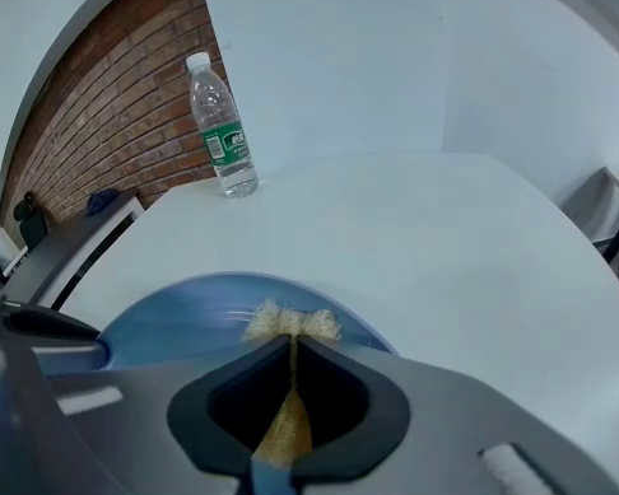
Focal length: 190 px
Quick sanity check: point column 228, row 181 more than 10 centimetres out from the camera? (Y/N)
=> Y
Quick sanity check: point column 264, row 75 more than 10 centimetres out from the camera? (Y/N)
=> Y
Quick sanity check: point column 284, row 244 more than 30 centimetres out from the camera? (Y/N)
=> N
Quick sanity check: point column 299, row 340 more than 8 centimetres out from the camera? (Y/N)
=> Y
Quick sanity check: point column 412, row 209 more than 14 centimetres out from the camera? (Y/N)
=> Y
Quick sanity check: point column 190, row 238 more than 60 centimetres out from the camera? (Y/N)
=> N
